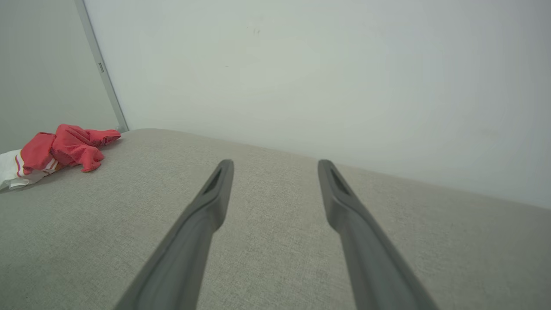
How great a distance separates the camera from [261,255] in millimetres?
255

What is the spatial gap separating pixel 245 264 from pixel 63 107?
1.00m

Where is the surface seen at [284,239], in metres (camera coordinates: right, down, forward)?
(0.011, 0.109, 0.274)

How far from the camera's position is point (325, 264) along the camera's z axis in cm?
24.5

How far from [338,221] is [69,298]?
1.045ft

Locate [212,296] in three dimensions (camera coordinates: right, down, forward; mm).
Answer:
(-66, 148, 218)

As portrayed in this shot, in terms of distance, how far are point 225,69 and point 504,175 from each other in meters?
0.75

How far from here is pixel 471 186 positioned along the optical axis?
501mm

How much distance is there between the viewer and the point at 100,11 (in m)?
0.72

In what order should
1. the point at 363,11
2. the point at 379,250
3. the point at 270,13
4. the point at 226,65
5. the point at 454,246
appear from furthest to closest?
the point at 226,65 > the point at 270,13 > the point at 363,11 > the point at 454,246 > the point at 379,250

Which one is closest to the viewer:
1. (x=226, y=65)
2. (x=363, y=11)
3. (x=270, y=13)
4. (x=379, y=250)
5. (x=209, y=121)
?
(x=379, y=250)

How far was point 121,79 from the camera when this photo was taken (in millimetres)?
831

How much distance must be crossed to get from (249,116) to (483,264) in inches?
23.34

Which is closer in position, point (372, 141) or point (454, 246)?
point (454, 246)

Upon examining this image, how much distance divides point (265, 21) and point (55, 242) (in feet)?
1.93

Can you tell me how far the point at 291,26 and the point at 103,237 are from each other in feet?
1.80

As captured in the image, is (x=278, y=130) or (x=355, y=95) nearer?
(x=355, y=95)

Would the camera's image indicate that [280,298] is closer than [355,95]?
Yes

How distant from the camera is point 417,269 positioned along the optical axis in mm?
238

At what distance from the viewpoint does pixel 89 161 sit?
41.1 cm

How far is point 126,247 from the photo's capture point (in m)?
0.27

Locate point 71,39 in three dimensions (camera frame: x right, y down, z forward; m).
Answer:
(-0.749, -0.425, 0.728)

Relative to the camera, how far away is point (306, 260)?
25.0 centimetres
